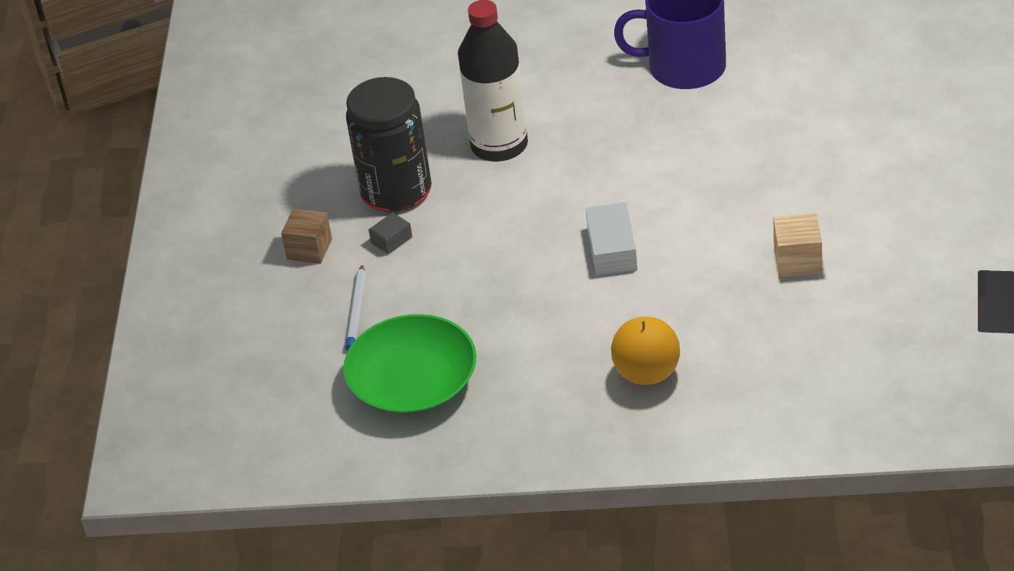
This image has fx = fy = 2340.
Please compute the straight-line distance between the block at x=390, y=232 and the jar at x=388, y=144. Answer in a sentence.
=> Measured point to point, the block at x=390, y=232 and the jar at x=388, y=144 are 0.09 m apart.
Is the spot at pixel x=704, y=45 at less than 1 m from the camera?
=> No
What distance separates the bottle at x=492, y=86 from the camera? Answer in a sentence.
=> In this image, the depth of the bottle at x=492, y=86 is roughly 2.45 m.
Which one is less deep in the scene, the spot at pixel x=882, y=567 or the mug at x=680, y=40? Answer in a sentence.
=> Between the spot at pixel x=882, y=567 and the mug at x=680, y=40, the one closer to the camera is the mug at x=680, y=40.
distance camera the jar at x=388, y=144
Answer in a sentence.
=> From the lens, the jar at x=388, y=144 is about 2.41 m away.
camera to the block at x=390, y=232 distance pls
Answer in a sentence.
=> Judging by eye, the block at x=390, y=232 is 2.43 m from the camera.
